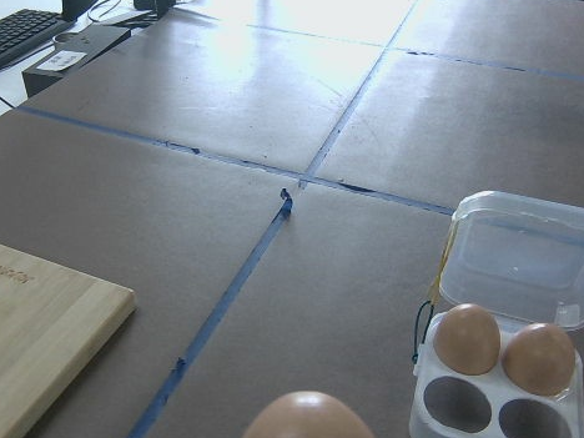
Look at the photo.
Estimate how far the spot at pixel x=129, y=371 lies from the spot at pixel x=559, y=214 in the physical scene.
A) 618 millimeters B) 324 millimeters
B)

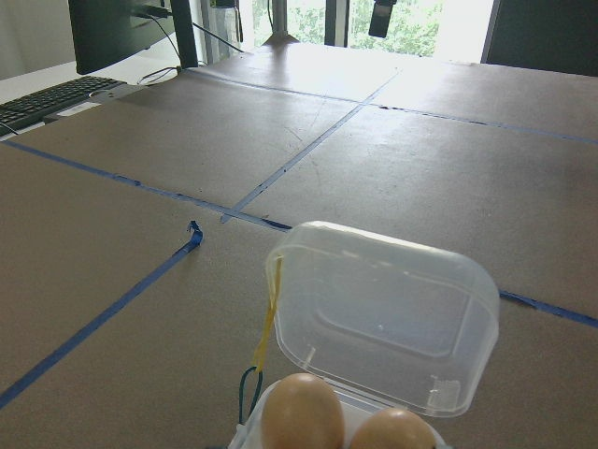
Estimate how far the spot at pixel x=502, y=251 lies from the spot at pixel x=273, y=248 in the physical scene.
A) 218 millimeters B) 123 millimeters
A)

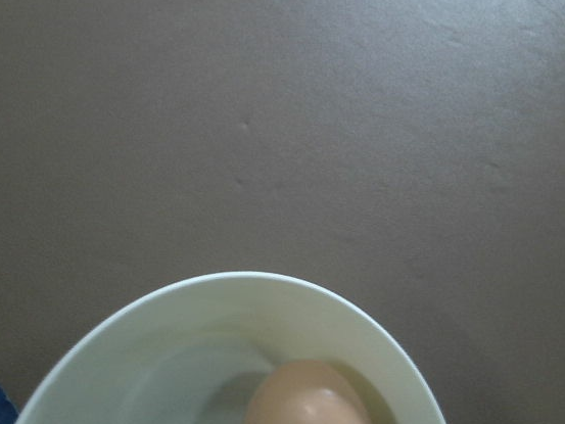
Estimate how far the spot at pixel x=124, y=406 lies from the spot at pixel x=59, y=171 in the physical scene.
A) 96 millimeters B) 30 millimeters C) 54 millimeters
A)

